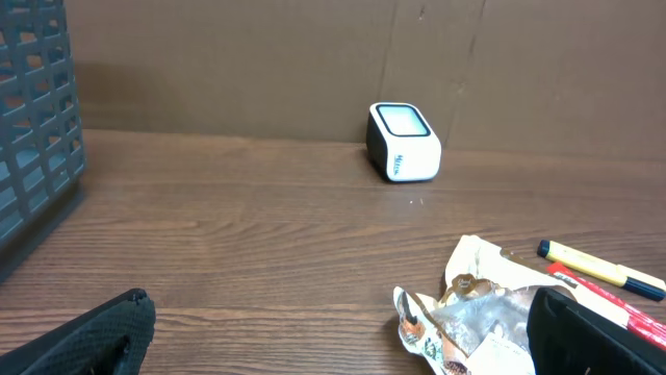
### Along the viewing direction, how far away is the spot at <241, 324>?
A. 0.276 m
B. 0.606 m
A.

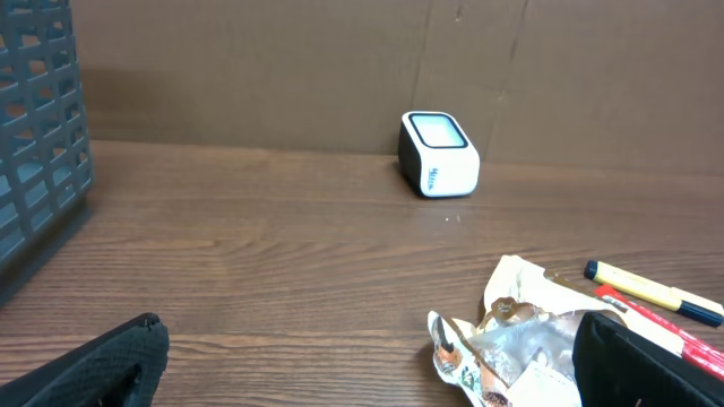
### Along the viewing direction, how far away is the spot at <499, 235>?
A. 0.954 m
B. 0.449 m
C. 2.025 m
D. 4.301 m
B.

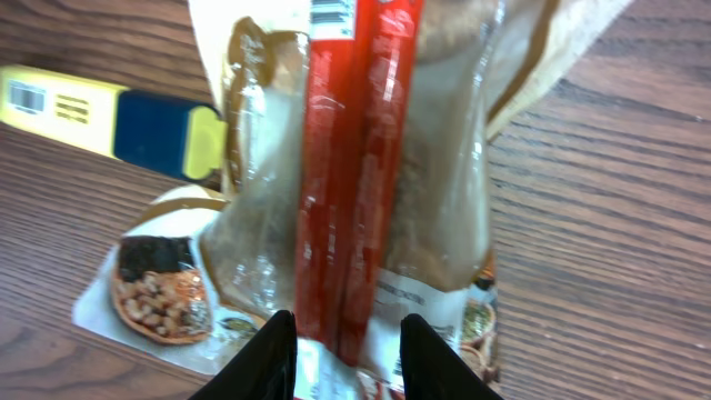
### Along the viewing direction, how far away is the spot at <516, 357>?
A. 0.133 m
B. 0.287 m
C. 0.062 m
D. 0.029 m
A.

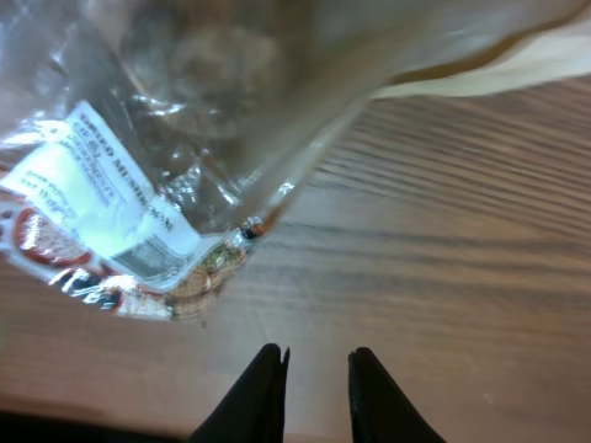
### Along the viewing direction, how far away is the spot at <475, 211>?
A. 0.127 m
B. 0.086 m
A.

